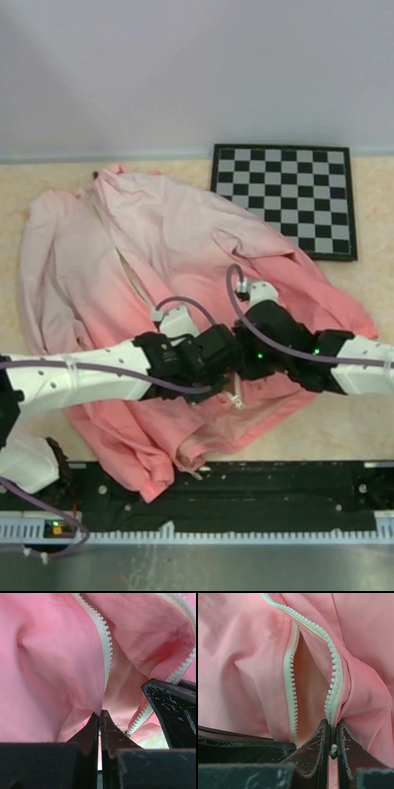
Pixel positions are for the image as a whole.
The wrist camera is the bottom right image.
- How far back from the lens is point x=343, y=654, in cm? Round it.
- 13 cm
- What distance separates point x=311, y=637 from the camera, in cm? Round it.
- 16 cm
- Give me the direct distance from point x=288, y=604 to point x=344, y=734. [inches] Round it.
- 5 in
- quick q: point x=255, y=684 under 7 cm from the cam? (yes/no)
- no
